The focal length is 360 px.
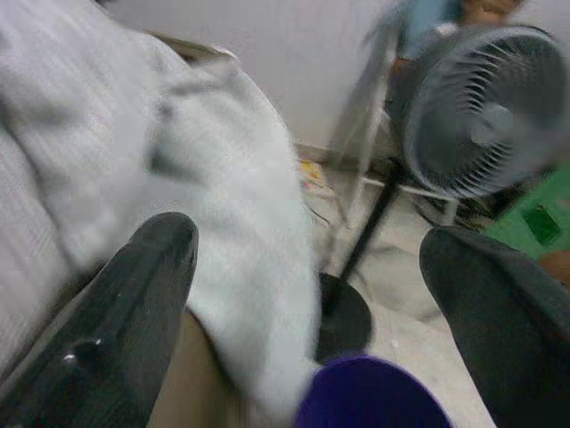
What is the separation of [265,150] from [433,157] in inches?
16.57

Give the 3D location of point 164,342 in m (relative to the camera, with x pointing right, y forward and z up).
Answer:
(-0.027, 0.079, -0.028)

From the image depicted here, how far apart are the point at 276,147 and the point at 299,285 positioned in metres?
0.088

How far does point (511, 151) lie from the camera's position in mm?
565

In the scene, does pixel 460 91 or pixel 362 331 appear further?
pixel 362 331

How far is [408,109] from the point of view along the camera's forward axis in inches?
20.31

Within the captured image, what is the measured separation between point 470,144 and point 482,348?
548mm

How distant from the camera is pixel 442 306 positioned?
9.5cm

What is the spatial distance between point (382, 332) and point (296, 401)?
0.950m

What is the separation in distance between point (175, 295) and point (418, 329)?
113.0cm

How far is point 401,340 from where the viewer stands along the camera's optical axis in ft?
3.407

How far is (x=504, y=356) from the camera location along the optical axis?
6.9 cm

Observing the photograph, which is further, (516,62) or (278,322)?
(516,62)

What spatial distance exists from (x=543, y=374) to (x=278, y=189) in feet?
0.518

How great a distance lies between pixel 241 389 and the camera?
148mm

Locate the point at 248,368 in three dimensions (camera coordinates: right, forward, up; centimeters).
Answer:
(-1.6, 14.7, -6.2)

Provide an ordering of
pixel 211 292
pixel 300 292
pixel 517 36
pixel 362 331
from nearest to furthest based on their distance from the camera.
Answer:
pixel 211 292, pixel 300 292, pixel 517 36, pixel 362 331

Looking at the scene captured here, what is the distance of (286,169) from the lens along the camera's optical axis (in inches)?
8.76

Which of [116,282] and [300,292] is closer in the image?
[116,282]

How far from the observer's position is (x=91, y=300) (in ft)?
0.202

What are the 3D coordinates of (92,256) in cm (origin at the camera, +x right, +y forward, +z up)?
(-5.5, 10.4, -1.2)

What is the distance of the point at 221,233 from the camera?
16.0 centimetres

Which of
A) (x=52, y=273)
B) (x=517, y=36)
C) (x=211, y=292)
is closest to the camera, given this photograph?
(x=52, y=273)
